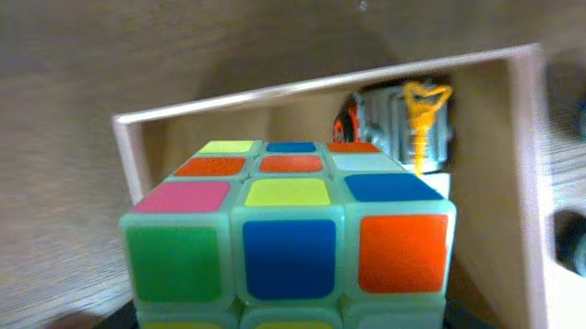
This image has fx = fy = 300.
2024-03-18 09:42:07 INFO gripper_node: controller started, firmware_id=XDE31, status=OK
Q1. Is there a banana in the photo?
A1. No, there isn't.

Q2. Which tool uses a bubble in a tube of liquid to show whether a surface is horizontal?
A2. A spirit level uses a bubble in liquid to show whether a surface is horizontal.

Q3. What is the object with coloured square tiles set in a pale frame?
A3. It is a puzzle cube, like a Rubik's cube.

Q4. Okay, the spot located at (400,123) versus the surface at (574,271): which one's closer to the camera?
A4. the spot located at (400,123)

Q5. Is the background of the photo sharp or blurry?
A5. It is blurry.

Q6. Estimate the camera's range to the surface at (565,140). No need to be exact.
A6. ~27 centimeters

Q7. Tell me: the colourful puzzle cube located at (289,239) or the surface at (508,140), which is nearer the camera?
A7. the colourful puzzle cube located at (289,239)

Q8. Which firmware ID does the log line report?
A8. The log line reports the firmware ID XDE31.

